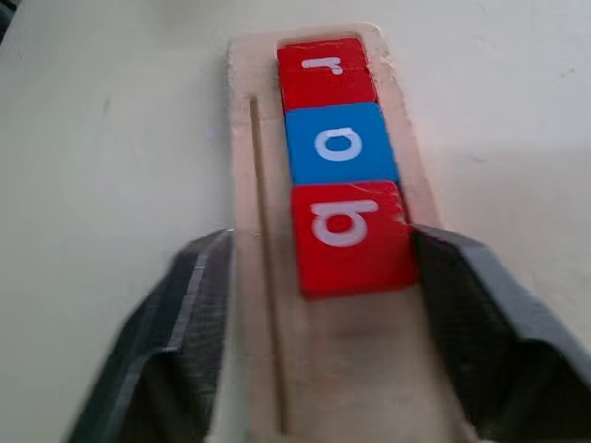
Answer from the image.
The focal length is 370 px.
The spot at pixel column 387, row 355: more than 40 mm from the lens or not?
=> Yep
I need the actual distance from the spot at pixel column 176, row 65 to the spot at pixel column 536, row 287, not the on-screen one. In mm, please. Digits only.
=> 153
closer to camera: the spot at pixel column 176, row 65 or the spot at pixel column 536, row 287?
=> spot at pixel column 536, row 287
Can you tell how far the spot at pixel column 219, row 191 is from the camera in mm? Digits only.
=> 122
